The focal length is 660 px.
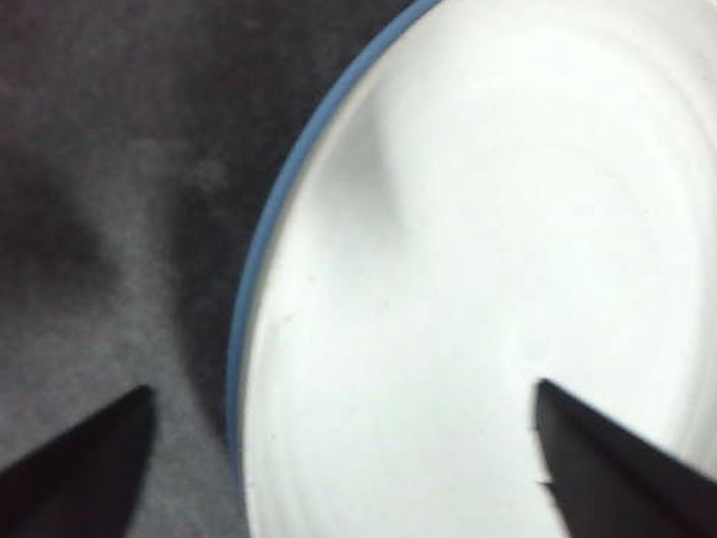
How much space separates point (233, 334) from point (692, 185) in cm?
15.2

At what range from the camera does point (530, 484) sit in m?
0.210

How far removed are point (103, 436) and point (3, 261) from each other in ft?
0.190

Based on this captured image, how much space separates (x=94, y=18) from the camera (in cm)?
13.6

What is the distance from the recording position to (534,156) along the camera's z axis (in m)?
0.184

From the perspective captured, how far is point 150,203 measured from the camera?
14.9 cm

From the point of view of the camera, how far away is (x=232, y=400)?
0.540 feet

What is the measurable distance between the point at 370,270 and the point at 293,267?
0.073 ft

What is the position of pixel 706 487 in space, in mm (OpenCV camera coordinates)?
(43, 27, 85)

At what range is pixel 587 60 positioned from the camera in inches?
7.08

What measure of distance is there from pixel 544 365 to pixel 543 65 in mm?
88

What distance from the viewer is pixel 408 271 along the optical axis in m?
0.175

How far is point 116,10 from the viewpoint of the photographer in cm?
13.8

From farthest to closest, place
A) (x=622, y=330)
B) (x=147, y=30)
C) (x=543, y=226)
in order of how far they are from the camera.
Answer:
(x=622, y=330) → (x=543, y=226) → (x=147, y=30)

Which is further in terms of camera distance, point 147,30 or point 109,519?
point 147,30

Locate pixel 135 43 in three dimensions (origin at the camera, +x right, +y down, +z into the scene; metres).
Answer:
(-0.048, -0.049, 0.141)

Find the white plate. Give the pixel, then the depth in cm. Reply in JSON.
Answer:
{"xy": [556, 226], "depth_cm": 19.4}
